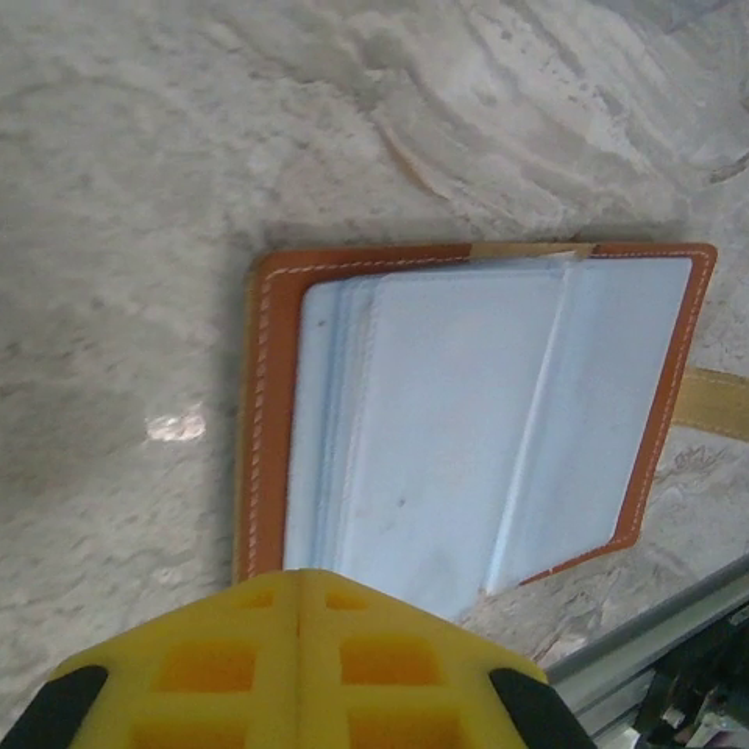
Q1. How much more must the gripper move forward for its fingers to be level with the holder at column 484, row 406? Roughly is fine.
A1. 6 cm

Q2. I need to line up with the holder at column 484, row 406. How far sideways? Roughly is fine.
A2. right 4 cm

